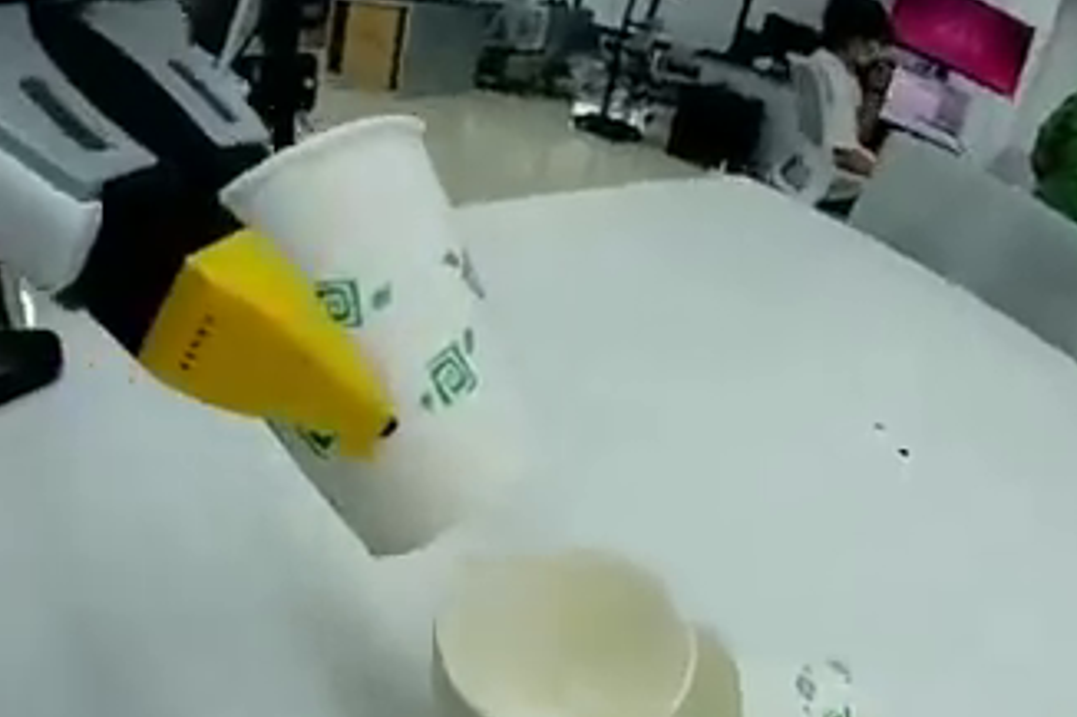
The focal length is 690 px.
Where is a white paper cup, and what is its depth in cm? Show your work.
Position in the image: (559, 652)
Opposite edges: (437, 683), (688, 683)
Size in the image = 688 - 437 = 251 px
True size ≈ 6.8 cm
Distance = focal length × true size / size in the image = 690 × 6.8 / 251 = 18.7 cm
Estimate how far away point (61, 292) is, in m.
0.097
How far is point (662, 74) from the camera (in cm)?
449.5
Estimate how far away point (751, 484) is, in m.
0.440
